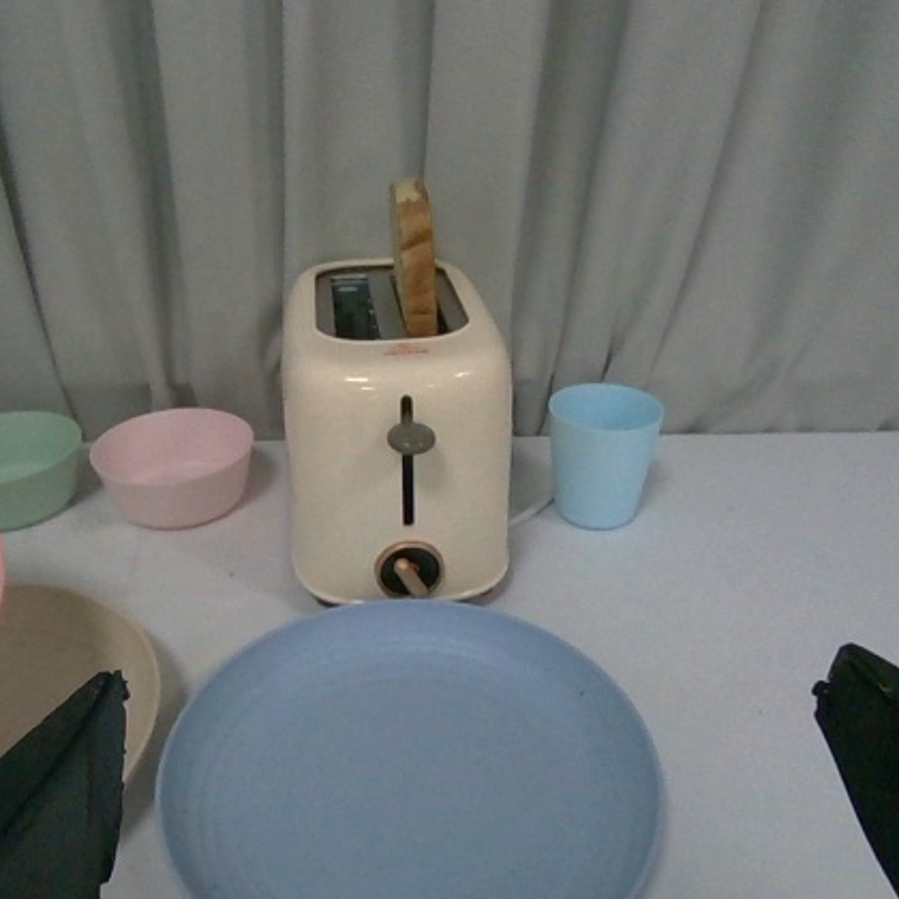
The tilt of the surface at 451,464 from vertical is 5°.
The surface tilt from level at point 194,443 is 66°.
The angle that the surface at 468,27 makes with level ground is 87°.
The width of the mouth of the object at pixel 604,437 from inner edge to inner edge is 7.1 centimeters.
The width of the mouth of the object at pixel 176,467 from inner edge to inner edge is 10.8 centimeters.
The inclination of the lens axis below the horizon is 28°.
